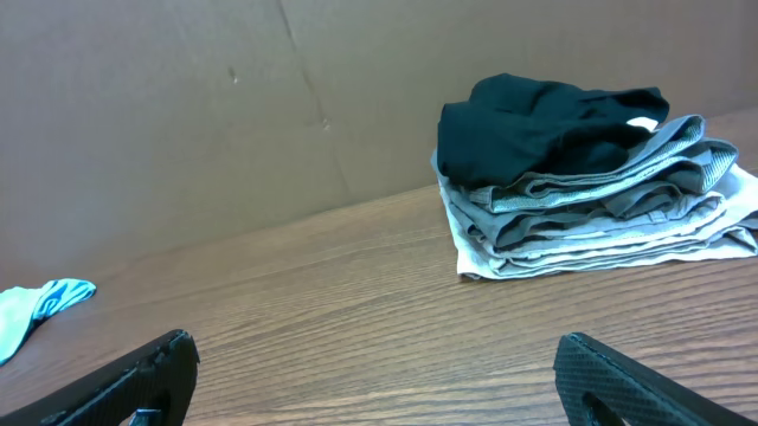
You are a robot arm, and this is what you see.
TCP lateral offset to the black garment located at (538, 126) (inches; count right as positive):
5.8
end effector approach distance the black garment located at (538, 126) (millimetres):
284
